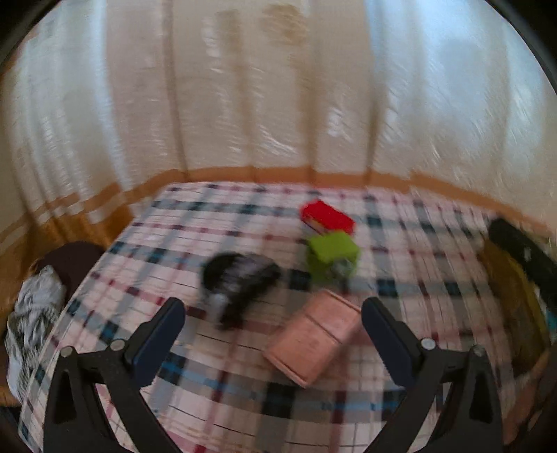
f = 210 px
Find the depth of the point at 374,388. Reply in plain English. The z-distance from the camera to the point at 374,388 is 11.0 cm.
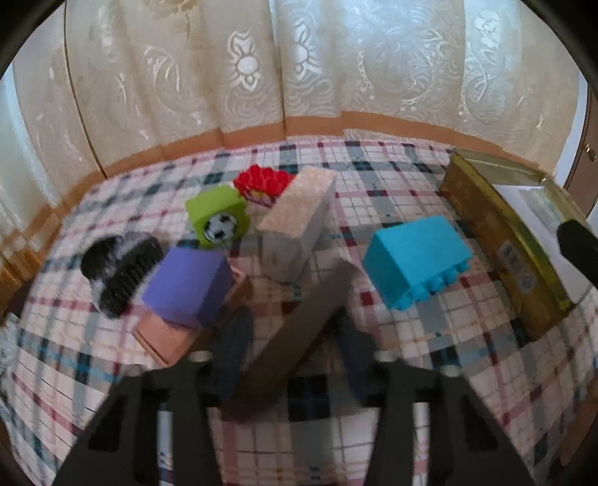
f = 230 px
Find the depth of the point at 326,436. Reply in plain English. The z-distance from the camera to the point at 326,436 is 8.6 cm.
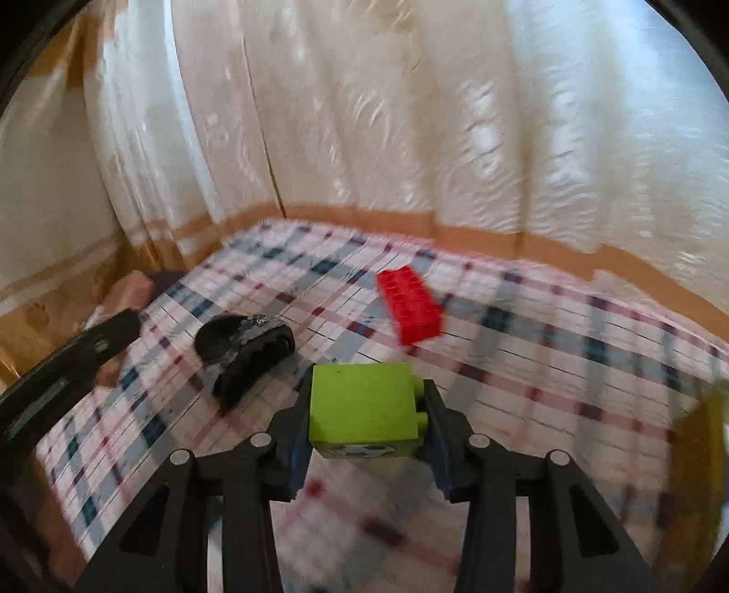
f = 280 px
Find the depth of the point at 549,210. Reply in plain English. The z-distance from the camera to the point at 549,210 is 18.4 cm.
